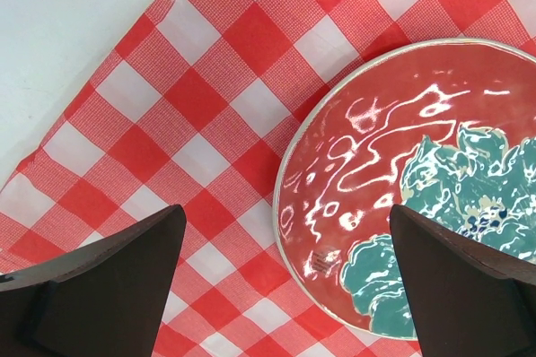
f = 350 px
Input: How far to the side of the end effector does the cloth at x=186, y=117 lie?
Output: left 6.7 cm
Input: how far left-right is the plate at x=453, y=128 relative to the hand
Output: right 11.0 cm
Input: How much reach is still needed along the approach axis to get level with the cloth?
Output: 9.5 cm
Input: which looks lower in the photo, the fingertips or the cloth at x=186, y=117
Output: the fingertips
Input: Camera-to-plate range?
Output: 23.0 cm
